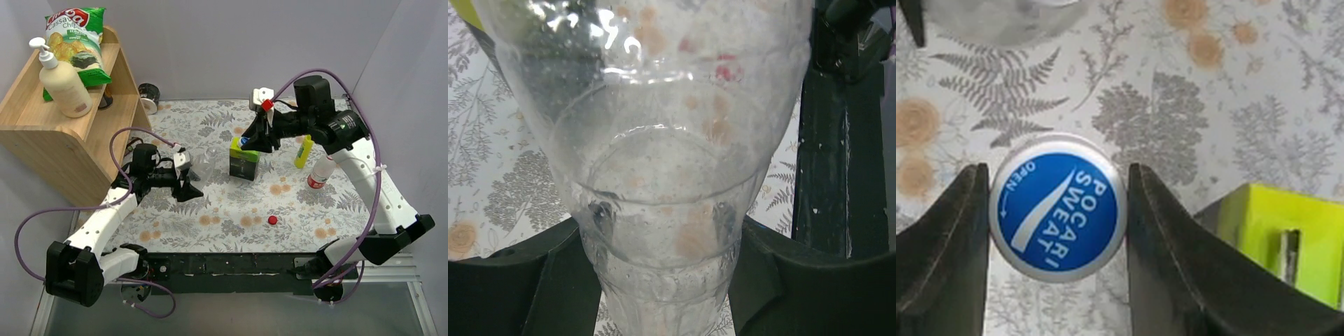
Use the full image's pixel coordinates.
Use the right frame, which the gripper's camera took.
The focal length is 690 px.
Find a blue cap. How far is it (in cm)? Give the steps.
Position in the image: (1055, 208)
Endpoints: (1058, 137), (1058, 281)
Size in the image = 281 - 137 = 144 px
Physical size ≈ 2.8 cm
Depth = focal length * physical size / size in the image = 690 * 2.8 / 144 = 13.4 cm
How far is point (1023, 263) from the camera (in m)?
0.14
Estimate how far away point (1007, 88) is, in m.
0.54
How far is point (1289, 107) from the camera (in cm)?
55.2
